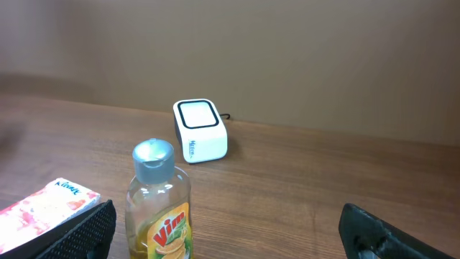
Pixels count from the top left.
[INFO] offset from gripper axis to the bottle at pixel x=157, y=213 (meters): left 0.057 and down 0.069
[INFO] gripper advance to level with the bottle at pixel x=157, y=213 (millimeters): 71
